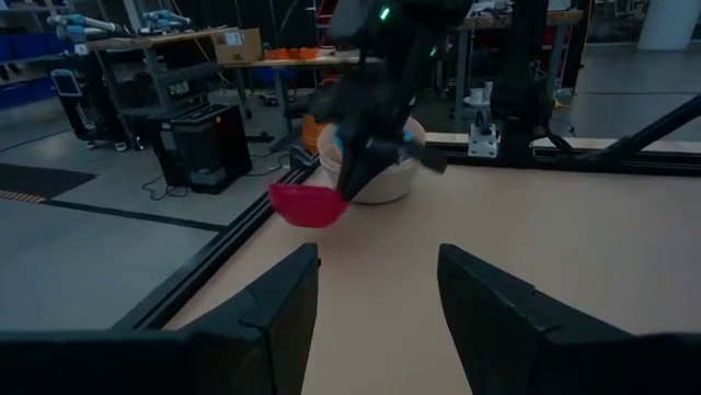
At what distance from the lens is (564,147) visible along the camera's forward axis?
0.629 meters

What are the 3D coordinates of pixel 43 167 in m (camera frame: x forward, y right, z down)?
(3.261, -2.878, -0.311)

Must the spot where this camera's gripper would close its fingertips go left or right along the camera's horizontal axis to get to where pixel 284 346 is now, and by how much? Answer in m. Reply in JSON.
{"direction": "left", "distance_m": 0.023}

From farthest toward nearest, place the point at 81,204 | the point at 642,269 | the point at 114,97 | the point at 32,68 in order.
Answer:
the point at 32,68 → the point at 114,97 → the point at 81,204 → the point at 642,269

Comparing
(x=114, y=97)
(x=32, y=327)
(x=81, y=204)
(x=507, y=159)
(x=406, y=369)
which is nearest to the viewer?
(x=406, y=369)

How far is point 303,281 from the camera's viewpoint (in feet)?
0.267

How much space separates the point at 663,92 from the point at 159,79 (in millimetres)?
4819

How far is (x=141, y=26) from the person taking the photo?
139.28 inches

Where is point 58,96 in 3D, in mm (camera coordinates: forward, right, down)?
(3443, -2888, -1027)

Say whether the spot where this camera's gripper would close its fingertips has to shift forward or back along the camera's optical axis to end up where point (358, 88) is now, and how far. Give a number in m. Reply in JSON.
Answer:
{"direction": "forward", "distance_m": 0.255}

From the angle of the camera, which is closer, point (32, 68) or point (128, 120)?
point (128, 120)

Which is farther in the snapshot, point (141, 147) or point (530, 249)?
point (141, 147)

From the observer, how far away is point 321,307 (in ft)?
1.246

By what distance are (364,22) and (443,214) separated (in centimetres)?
29.2

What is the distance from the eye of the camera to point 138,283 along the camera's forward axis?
1.731 m

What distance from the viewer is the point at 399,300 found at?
380mm

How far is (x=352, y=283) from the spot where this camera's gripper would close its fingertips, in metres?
0.309

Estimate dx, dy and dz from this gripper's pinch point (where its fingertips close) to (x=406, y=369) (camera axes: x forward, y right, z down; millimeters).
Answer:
(198, 37, 127)

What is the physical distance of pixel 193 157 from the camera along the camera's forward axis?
8.179 feet

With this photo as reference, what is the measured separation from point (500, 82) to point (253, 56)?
261.1cm

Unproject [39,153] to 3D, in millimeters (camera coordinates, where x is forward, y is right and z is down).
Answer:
(3627, -3234, -493)

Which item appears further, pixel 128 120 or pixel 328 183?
pixel 128 120

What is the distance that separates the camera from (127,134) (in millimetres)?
3483

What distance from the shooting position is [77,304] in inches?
64.01

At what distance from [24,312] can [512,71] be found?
215.9 cm

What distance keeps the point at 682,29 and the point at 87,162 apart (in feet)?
22.601

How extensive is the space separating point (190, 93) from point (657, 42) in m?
5.715
